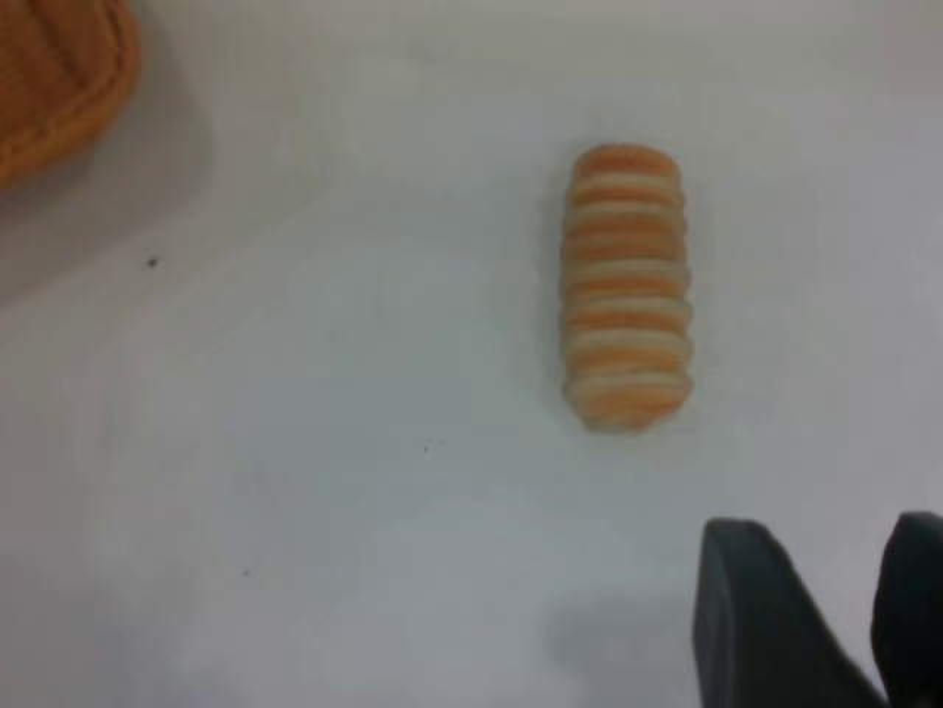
What does the bread measure across in centimeters? Digits only. 6.0
What is the maximum extent of the bread in centimeters? Digits only. 14.2
